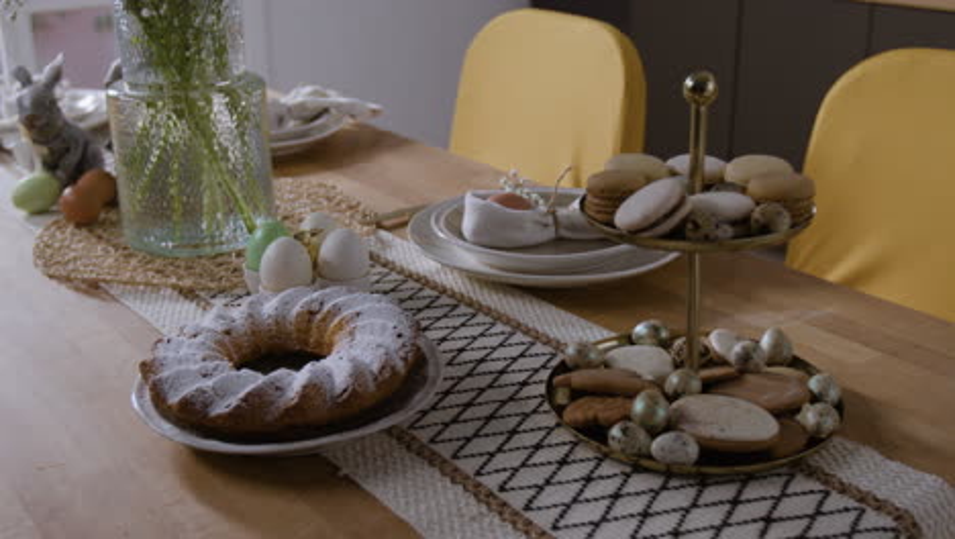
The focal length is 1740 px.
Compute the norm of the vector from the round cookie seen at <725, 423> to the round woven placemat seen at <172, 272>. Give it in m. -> 0.692m
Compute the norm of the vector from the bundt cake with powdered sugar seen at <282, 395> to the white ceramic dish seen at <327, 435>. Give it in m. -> 0.051m
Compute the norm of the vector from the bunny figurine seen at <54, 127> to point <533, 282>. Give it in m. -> 0.698m
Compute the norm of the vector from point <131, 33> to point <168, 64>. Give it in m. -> 0.057m
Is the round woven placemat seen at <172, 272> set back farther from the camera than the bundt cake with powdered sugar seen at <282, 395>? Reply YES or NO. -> YES
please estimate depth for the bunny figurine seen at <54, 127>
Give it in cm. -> 208.4cm
